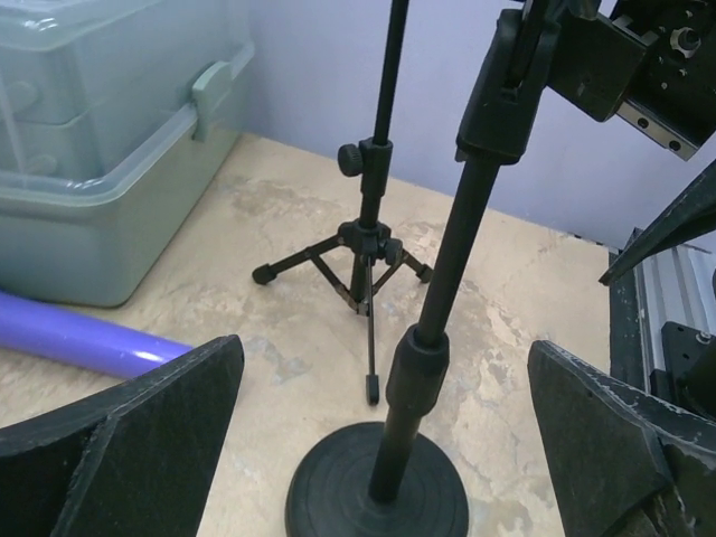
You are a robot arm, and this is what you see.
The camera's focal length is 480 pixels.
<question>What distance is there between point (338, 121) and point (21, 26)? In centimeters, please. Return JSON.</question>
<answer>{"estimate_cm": 45.8}</answer>
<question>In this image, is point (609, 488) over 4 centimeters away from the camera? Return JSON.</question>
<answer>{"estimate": true}</answer>
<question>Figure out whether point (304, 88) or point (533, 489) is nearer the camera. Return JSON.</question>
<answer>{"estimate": "point (533, 489)"}</answer>
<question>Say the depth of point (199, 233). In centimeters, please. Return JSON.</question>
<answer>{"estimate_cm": 50.0}</answer>
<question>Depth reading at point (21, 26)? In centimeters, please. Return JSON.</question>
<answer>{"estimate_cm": 28.2}</answer>
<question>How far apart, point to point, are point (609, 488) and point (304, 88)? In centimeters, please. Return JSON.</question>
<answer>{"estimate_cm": 69.4}</answer>
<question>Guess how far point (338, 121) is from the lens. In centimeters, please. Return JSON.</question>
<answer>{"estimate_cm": 70.5}</answer>
